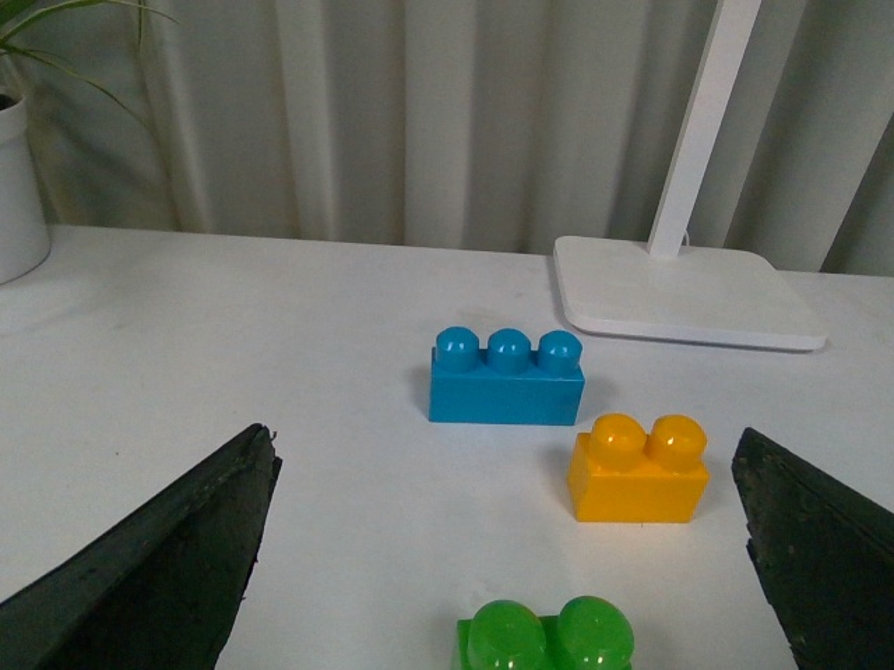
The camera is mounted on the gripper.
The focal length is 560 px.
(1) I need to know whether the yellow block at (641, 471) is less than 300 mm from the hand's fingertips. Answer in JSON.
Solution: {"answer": true}
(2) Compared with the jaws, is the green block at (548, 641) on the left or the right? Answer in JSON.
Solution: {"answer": "right"}
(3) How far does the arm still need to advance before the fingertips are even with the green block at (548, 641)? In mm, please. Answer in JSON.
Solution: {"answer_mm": 44}
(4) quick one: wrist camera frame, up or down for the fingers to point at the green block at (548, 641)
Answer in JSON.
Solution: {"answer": "down"}
